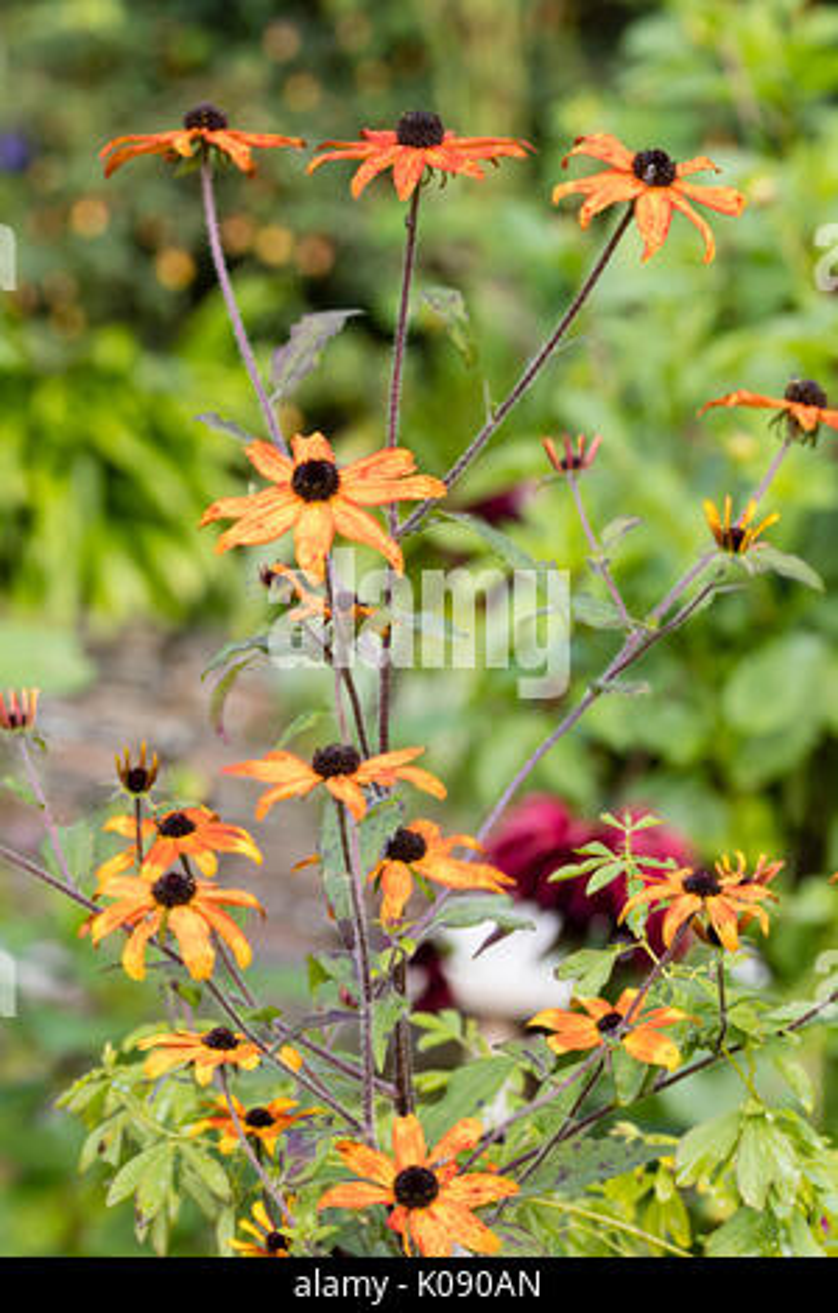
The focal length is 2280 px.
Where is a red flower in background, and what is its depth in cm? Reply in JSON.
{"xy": [560, 847], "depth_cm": 83.0}
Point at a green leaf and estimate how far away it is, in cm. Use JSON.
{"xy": [481, 912], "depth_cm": 61.0}
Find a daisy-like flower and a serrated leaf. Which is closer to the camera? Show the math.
Daisy-like flower: at (322, 501), depth ≈ 55.7 cm
Serrated leaf: at (305, 347), depth ≈ 63.1 cm
Comparison: 55.7 < 63.1
Answer: daisy-like flower
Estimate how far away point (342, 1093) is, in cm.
63.5
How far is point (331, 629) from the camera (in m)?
0.591
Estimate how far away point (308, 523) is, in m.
0.552
